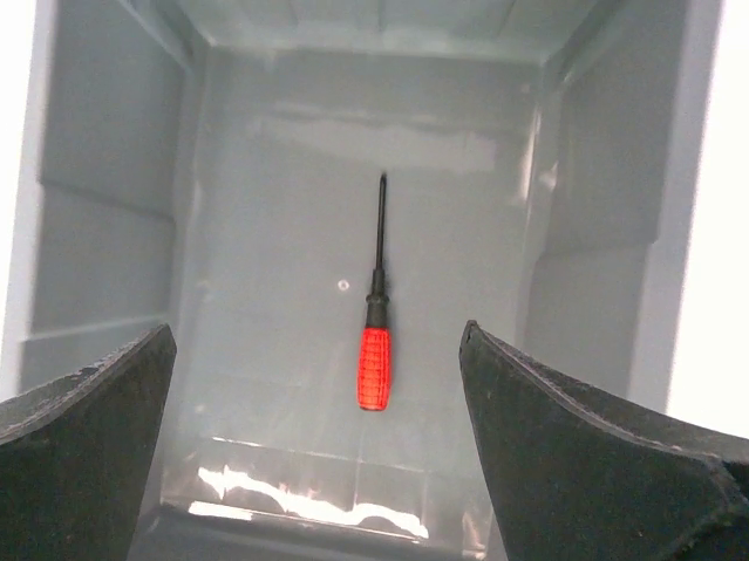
fingertips—the screwdriver distance, in m? Don't guess: give N/A if it isn't shown.

0.21

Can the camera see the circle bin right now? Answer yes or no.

no

Find the bin and give the pixel. Don't guess: give N/A if it isn't shown.

column 101, row 233

